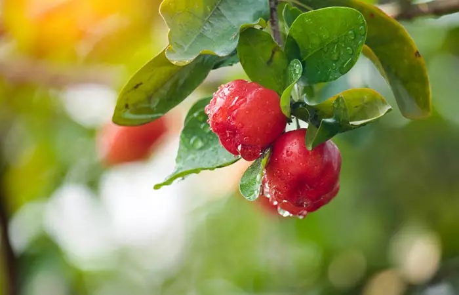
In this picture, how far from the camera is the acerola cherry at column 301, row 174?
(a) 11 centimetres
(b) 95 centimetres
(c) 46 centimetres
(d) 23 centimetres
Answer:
(d) 23 centimetres
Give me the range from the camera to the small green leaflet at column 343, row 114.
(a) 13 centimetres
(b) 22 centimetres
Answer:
(b) 22 centimetres
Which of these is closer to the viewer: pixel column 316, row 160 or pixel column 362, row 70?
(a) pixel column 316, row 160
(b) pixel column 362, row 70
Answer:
(a) pixel column 316, row 160
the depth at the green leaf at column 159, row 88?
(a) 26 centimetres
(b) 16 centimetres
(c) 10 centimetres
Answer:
(a) 26 centimetres
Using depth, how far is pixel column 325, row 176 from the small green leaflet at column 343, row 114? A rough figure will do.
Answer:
2 centimetres
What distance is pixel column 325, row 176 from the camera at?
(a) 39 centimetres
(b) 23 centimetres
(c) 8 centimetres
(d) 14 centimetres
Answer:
(b) 23 centimetres
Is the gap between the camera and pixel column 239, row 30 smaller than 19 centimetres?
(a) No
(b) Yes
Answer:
(a) No
